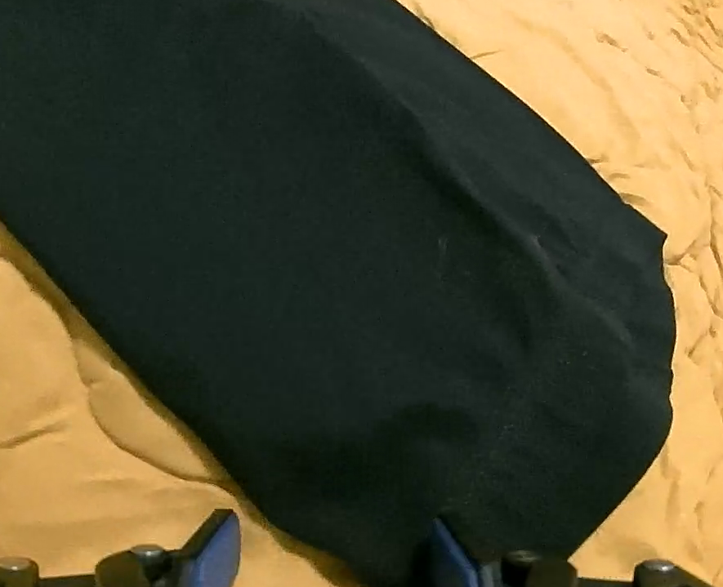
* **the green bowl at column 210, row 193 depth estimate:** Not in frame
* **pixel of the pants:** column 265, row 200
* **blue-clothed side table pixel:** No blue-clothed side table in view
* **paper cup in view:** N
